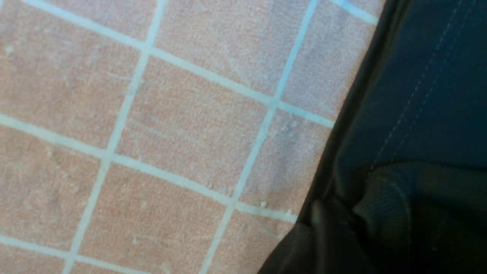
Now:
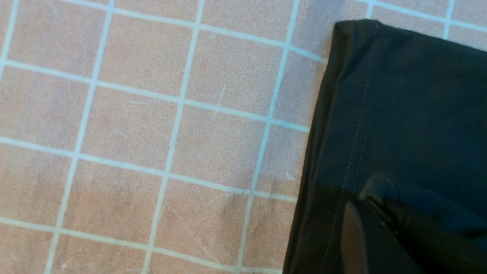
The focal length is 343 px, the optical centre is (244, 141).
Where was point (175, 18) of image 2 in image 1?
out of view
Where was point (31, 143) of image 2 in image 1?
out of view
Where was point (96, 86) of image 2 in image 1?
out of view
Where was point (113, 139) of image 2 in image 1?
out of view
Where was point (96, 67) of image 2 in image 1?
out of view
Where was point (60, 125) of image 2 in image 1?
out of view
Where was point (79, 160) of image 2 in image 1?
out of view
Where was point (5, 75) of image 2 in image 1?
out of view
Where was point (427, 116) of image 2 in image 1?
out of view
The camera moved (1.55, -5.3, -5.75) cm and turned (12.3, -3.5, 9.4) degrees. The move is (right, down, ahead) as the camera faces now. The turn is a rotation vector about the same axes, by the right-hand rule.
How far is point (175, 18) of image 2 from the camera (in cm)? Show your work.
Match in image 1: out of view, so can't triangulate
Depth by eye ~ 18.6 cm
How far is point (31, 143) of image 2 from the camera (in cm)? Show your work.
Match in image 1: out of view, so can't triangulate
Depth by eye ~ 17.8 cm
